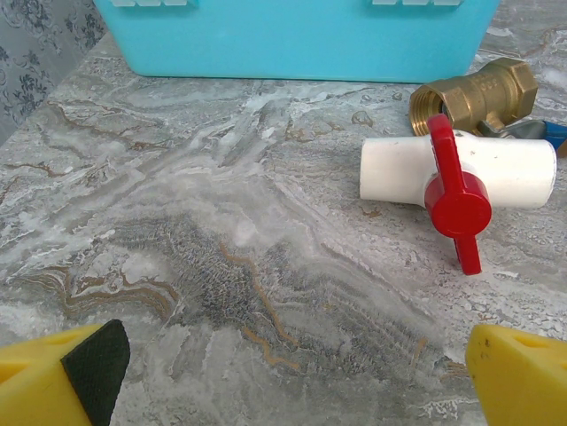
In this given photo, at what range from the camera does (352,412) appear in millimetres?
128

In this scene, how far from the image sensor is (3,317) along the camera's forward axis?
0.522 feet

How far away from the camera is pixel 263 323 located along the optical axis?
15.0cm

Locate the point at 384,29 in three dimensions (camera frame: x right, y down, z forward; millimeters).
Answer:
(58, -110, 207)

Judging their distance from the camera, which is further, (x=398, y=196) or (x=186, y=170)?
(x=186, y=170)

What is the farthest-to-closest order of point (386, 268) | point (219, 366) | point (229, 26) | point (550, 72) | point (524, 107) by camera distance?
point (550, 72) → point (229, 26) → point (524, 107) → point (386, 268) → point (219, 366)

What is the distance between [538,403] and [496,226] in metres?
0.121

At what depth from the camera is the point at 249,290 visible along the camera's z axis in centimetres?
15.9

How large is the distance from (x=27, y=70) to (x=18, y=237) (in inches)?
8.06

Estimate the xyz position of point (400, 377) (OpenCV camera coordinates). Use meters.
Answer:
(0.044, 0.064, 0.134)

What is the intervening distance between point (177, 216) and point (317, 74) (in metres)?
0.139

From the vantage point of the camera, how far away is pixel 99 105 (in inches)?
9.94

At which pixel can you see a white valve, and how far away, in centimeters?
(456, 172), 12.6 centimeters

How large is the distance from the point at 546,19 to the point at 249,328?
0.338 metres

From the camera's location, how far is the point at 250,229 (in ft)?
0.587

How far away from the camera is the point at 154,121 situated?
0.777 ft

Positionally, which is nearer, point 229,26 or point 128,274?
point 128,274

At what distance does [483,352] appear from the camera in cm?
8.5
